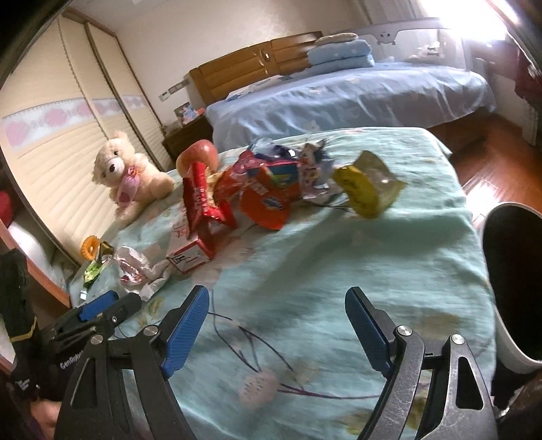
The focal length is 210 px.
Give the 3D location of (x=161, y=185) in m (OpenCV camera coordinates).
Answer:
(-0.264, -0.109, 0.425)

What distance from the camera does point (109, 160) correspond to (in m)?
0.340

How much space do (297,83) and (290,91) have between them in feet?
2.697

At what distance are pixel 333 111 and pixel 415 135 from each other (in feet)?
1.001

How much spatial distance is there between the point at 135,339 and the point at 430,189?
0.267 m

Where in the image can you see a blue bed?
[355,94]

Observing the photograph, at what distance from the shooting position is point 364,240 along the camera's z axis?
0.547ft

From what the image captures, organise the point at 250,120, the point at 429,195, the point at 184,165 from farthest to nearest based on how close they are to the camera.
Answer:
the point at 250,120, the point at 184,165, the point at 429,195

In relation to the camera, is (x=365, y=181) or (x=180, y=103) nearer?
(x=365, y=181)

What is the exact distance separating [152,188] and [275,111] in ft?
1.222

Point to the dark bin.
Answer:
[511, 281]

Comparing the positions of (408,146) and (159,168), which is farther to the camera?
(159,168)

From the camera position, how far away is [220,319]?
16.6cm

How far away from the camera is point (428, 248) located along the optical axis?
0.448ft

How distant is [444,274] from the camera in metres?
0.116

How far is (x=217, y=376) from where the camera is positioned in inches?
5.05

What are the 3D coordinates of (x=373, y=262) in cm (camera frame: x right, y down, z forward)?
(7.9, 2.4, 15.2)

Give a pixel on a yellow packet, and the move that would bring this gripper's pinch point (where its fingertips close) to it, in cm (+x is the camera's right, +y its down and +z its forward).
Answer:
(366,189), offset (6.9, -6.9, 1.8)

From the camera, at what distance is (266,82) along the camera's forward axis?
174.3 cm

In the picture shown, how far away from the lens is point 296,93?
0.517m
